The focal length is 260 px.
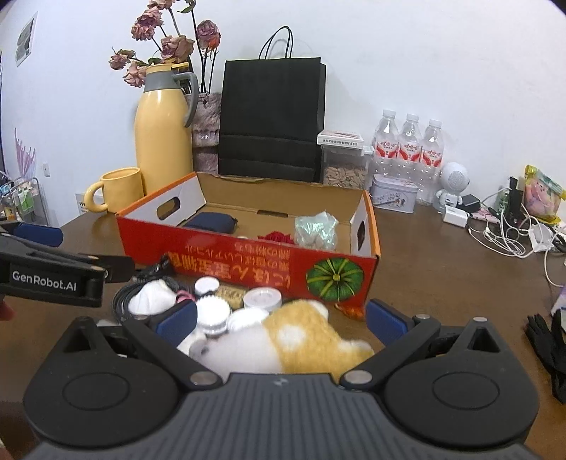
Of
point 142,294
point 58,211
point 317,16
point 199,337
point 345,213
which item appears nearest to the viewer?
point 199,337

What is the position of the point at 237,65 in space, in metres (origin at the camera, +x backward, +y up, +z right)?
(-0.553, 0.425, -0.111)

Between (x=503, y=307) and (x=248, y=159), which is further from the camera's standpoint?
(x=248, y=159)

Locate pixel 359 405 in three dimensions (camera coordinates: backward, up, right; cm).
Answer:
(-4.6, -3.6, 1.6)

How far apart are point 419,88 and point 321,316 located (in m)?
0.65

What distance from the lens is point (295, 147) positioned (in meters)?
0.59

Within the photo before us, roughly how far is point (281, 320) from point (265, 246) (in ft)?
0.31

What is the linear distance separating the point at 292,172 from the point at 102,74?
0.95 m

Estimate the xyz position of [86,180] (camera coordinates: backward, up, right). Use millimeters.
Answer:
(-1023, 279, -963)

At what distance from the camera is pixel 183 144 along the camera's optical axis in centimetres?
55.1

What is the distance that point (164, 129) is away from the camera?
0.50 metres

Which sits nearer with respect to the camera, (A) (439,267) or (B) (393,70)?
(A) (439,267)

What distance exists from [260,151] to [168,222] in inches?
12.30

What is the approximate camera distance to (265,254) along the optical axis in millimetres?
273

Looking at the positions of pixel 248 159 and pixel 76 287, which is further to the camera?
pixel 248 159

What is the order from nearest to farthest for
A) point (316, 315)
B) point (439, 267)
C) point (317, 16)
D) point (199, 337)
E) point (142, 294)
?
point (316, 315)
point (199, 337)
point (142, 294)
point (439, 267)
point (317, 16)

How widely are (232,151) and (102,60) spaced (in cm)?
82.5

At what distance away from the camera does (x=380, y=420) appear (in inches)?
1.59

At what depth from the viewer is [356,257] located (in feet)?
0.82

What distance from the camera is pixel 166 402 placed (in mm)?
44

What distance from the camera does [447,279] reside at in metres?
0.34

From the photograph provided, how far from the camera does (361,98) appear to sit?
59.9 cm

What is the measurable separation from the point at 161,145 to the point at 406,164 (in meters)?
0.58
